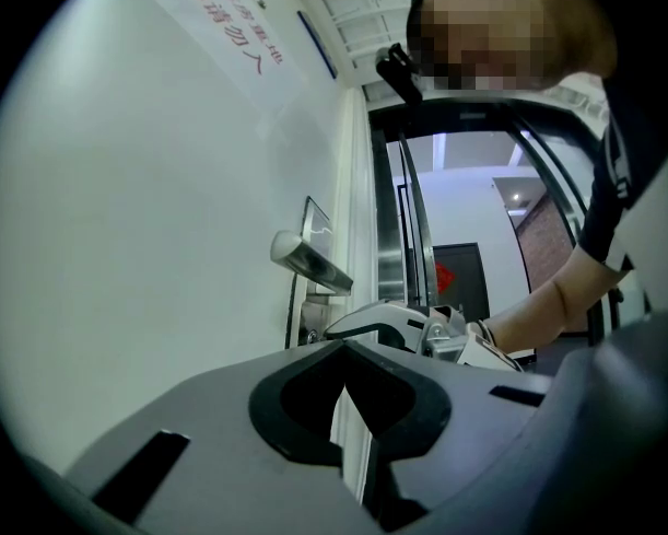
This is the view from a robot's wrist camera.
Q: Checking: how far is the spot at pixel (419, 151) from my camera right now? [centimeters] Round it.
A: 285 cm
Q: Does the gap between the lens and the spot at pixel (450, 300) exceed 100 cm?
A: Yes
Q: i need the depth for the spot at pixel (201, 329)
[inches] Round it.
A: 4 in
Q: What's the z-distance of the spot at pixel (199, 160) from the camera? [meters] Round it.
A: 0.10 m
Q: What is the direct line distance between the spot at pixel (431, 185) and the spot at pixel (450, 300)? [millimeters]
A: 2422 mm
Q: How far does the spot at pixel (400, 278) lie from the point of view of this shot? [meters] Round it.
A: 0.59 m
